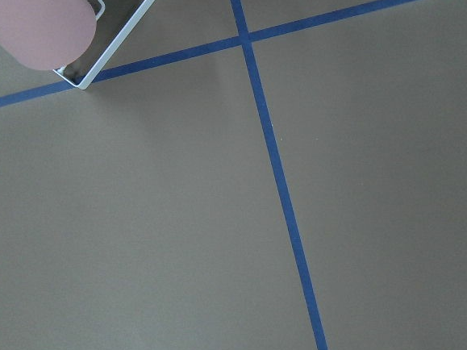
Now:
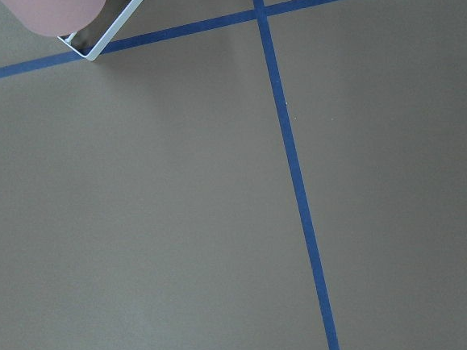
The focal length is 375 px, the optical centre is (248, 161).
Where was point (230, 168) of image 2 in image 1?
[219, 189]
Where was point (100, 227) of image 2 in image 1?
[94, 250]
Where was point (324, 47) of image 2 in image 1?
[307, 70]
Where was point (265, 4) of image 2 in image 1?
[249, 30]
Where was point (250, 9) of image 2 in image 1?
[235, 35]
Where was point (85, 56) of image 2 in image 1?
[77, 85]
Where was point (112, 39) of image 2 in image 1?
[103, 68]
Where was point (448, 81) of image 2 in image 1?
[428, 99]
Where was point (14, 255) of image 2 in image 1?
[11, 279]
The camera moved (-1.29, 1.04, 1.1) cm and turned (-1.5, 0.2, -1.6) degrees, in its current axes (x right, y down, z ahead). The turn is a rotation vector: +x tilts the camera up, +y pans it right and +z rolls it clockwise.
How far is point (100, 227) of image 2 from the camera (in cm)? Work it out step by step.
Same point in image 1: (94, 250)
Lens distortion: small
Without the rotation = (94, 250) rotated by (1.5, -0.2, 1.6) degrees = (91, 235)
Shift in x = 91 - 100 = -9 px, too small to triangulate
Depth by eye ≈ 36.7 cm
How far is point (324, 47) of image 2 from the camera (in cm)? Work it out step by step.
Same point in image 1: (307, 70)
Lens distortion: small
Without the rotation = (307, 70) rotated by (1.5, -0.2, 1.6) degrees = (309, 61)
Shift in x = 309 - 324 = -15 px
Pixels from centre = 309 - 248 = 61 px
Depth = (focal length · move right - pixels from centre · move ahead) / shift = (375 · (-1.29) - 61 · 1.1) / (-15) = (-483.75 - 67.1) / (-15) = -550.85 / (-15) = 36.7 cm
